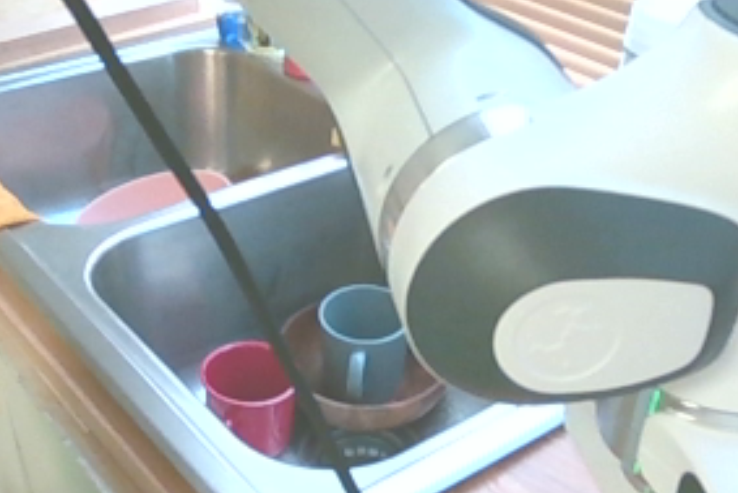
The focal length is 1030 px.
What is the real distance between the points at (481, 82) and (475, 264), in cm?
8.5
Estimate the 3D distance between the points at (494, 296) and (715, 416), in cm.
11.5
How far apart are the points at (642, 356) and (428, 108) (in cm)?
11.3
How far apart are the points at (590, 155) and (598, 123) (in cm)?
1.2
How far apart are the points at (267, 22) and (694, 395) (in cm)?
20.6
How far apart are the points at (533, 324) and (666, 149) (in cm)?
6.6
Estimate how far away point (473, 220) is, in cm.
30.8
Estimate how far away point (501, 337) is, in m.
0.317
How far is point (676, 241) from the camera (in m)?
0.306
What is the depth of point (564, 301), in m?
0.310
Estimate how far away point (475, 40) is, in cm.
38.6
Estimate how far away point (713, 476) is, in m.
0.365
